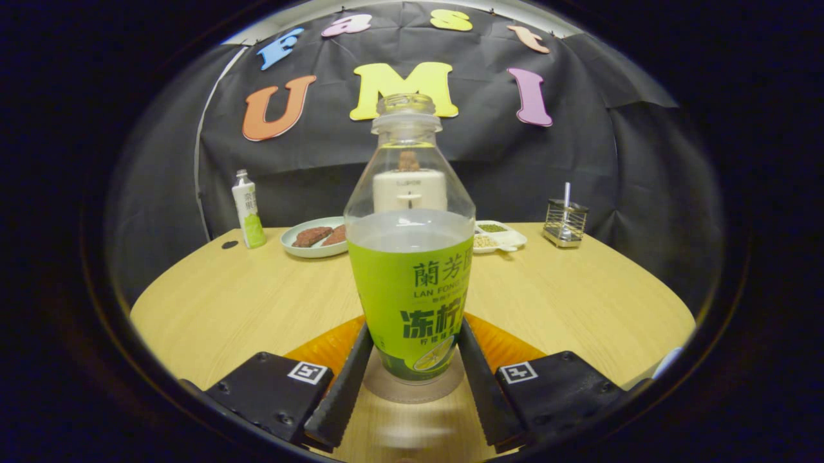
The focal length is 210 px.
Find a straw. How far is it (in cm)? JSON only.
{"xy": [564, 227], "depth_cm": 36.5}
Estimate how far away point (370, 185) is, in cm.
8.1
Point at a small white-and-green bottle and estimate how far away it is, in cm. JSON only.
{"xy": [248, 209], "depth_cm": 34.9}
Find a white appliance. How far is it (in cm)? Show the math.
Pixel: (409, 186)
Edges: (373, 192), (446, 189)
Apparent span = √((446 − 373)² + (192 − 189)²) = 73 px
Actual span ≈ 2.9 cm
Distance = focal length × actual span / apparent span = 210 × 2.9 / 73 = 8.3 cm
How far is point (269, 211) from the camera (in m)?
0.577
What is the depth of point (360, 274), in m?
0.086
